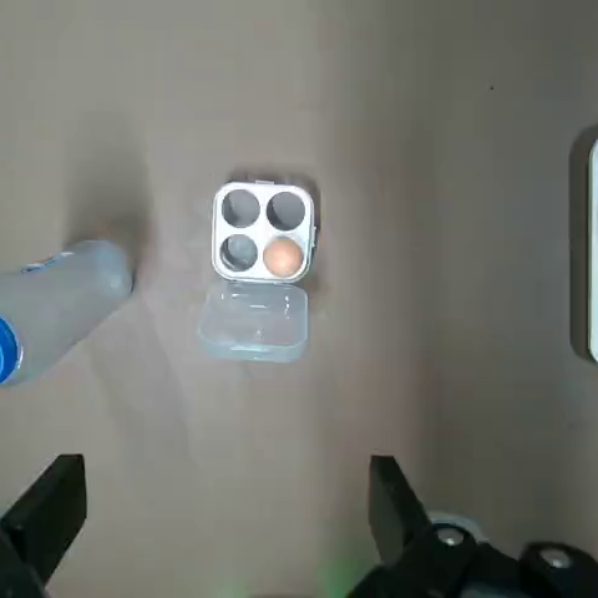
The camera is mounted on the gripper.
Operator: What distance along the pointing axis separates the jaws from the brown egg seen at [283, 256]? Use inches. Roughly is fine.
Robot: 14
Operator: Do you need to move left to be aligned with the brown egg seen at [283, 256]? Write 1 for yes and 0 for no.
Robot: 0
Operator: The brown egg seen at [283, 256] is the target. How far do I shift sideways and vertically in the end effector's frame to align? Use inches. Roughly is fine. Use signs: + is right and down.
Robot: 1, -2
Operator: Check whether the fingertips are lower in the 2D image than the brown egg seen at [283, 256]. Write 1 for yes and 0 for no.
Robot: 1
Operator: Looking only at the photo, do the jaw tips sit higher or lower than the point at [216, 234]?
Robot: lower
